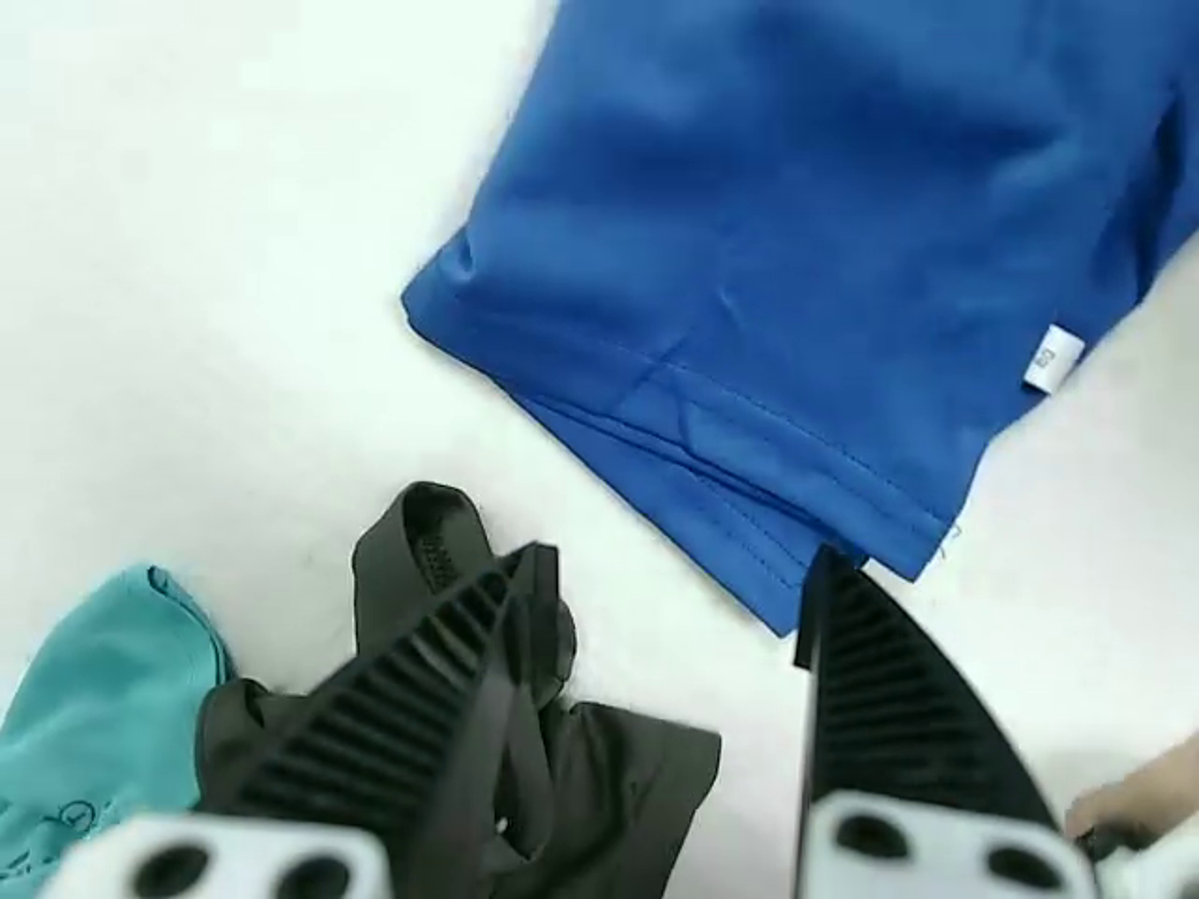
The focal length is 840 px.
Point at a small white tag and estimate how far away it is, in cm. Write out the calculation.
Location: (1059, 354)
Endpoints: (1038, 389), (1069, 334)
Apparent size = sqrt((1069 - 1038)^2 + (389 - 334)^2) = 63 px
Physical size: about 1.5 cm
Distance from the camera = focal length * physical size / apparent size = 840 * 1.5 / 63 = 20.0 cm
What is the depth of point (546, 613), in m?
0.126
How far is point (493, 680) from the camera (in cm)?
10.7
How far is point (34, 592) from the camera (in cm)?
29.7
